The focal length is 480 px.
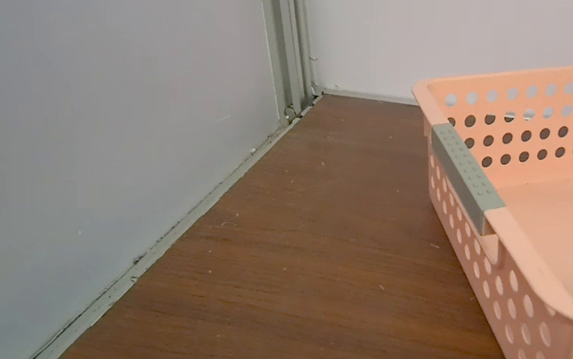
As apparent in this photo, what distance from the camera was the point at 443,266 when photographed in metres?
0.29

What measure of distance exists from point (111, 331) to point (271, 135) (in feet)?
0.95

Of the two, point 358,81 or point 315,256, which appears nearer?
point 315,256

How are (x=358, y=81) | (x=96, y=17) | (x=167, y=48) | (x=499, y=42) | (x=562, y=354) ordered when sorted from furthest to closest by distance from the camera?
(x=358, y=81)
(x=499, y=42)
(x=167, y=48)
(x=96, y=17)
(x=562, y=354)

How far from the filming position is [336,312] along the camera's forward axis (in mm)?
274

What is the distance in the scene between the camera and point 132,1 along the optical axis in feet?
1.24

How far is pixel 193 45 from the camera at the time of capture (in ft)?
1.42

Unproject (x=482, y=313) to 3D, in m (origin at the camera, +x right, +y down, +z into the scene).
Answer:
(0.109, 0.070, 0.251)

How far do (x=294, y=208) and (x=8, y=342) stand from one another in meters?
0.17

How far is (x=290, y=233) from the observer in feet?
1.12

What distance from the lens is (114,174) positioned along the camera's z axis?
38.1 centimetres

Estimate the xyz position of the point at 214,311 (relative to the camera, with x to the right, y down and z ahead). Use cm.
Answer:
(-3.6, 7.0, 29.3)

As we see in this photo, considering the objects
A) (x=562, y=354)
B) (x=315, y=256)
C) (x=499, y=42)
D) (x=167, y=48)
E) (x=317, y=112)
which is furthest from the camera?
(x=317, y=112)

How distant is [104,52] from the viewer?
0.36 m

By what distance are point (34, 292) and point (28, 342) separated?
2.7 cm

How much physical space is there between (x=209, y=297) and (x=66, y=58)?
161 millimetres

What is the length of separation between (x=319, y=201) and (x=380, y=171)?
0.195 feet

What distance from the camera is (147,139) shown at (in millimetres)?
403

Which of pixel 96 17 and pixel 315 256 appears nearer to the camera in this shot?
pixel 315 256

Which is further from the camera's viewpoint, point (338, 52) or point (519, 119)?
point (338, 52)

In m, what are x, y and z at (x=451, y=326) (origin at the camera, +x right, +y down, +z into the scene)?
(0.089, 0.075, 0.247)

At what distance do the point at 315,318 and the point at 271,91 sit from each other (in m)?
0.32

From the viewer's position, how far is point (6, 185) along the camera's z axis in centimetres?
32.0
